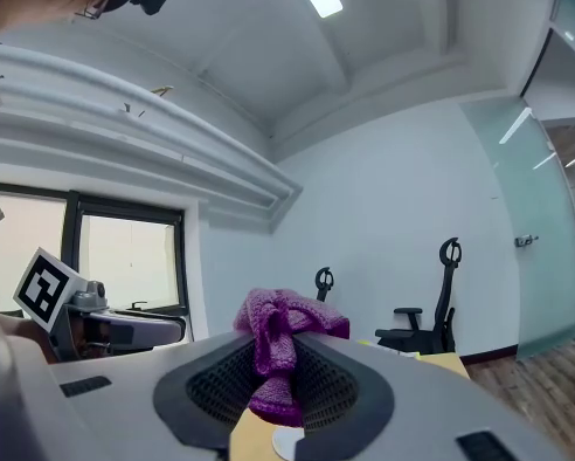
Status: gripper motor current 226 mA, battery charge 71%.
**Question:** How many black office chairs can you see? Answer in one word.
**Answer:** Two

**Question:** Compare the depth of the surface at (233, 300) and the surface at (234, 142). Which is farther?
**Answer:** The surface at (233, 300) is the farther one.

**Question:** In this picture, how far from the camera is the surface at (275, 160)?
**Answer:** Around 2.38 meters.

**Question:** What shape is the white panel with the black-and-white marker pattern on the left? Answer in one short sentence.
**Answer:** The panel is square.

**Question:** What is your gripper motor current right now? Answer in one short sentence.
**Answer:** My gripper motor current is 226 mA.

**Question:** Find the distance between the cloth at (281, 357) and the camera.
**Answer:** It's about 0.08 meters away.

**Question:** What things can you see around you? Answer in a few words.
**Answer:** Purple cloth, gripper jaws, office chairs, window, pipes, glass door, marker panel.

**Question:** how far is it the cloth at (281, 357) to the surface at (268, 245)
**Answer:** Around 2.05 meters.

